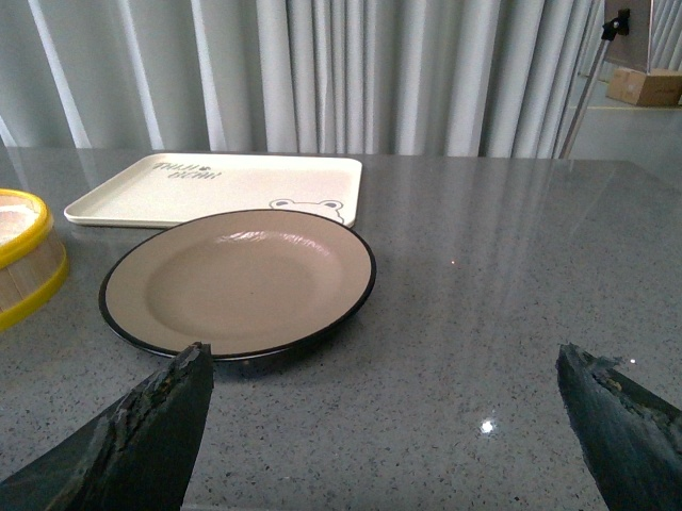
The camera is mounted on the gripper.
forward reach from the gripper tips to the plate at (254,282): 0.25 m
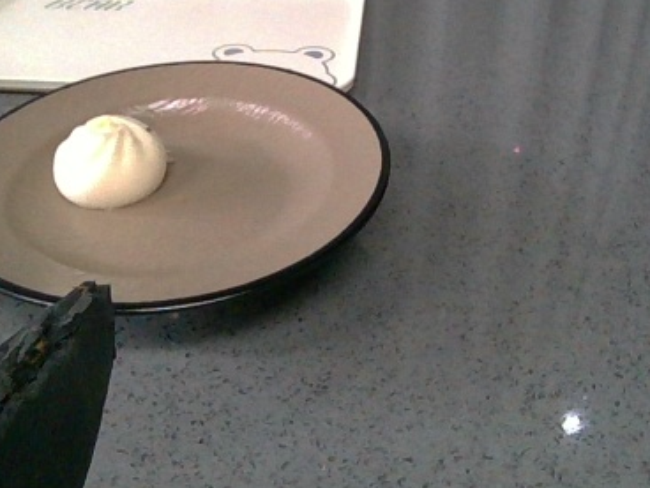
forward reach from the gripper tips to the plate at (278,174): 0.25 m
